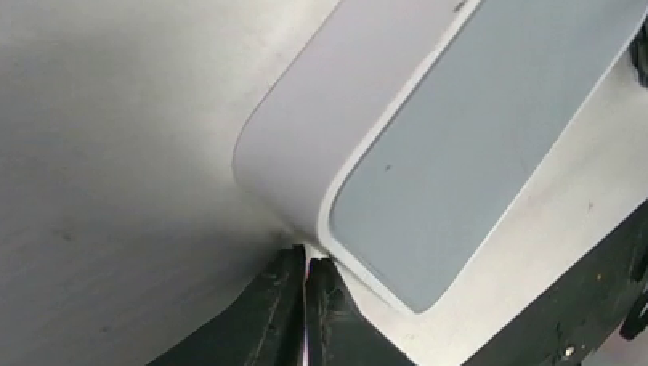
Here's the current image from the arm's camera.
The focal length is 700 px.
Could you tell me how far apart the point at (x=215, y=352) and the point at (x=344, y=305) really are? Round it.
About 3 centimeters
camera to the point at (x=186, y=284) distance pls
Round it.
About 13 centimeters
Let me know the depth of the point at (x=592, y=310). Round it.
About 40 centimeters
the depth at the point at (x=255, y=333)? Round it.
About 10 centimeters
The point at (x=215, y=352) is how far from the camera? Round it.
About 9 centimeters
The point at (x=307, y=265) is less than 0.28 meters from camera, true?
Yes
